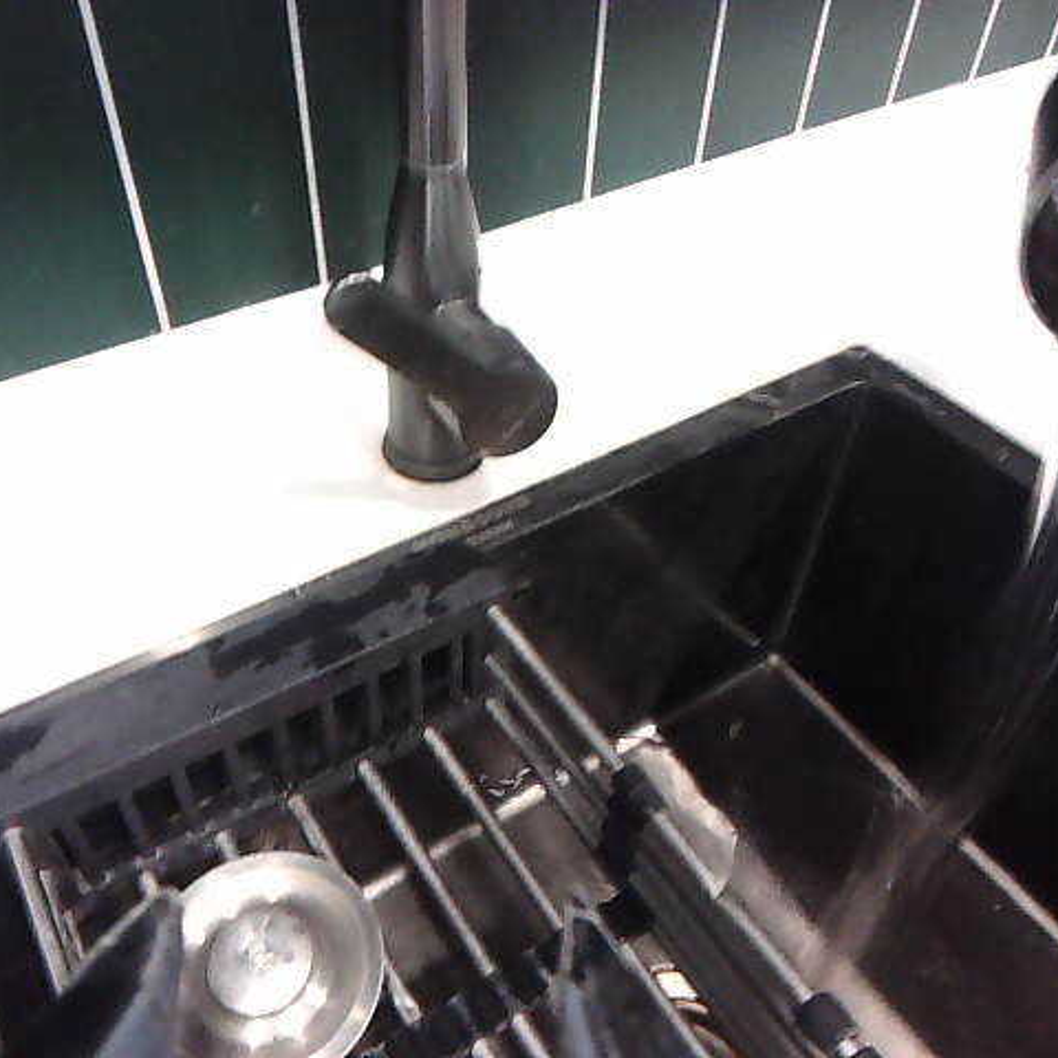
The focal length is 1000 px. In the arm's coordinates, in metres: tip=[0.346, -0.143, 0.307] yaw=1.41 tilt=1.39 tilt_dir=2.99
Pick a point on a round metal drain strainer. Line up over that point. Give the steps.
Round metal drain strainer: at (270, 955)
Where the gripper would land: below the picture
Error right in the picture ≈ -0.075 m
Error up in the picture ≈ 0.127 m
Picture right, in the arm's axes = (cos(yaw), sin(yaw)) = (cos(1.41), sin(1.41)) = (0.160, 0.987)
Picture up, in the arm's axes = (-sin(yaw), cos(yaw)) = (-0.987, 0.160)
Move = error right × picture right + error up × picture up = -0.075 × (0.160, 0.987) + 0.127 × (-0.987, 0.160) = (-0.137, -0.054) m
Goal = tip + move = (0.346, -0.143) + (-0.137, -0.054) = (0.209, -0.197) m
Length of the move = √((-0.137)² + (-0.054)²) = 0.147 m
Lined up before moving (within 0.02 m)? 0.147 ≥ 0.02, so no
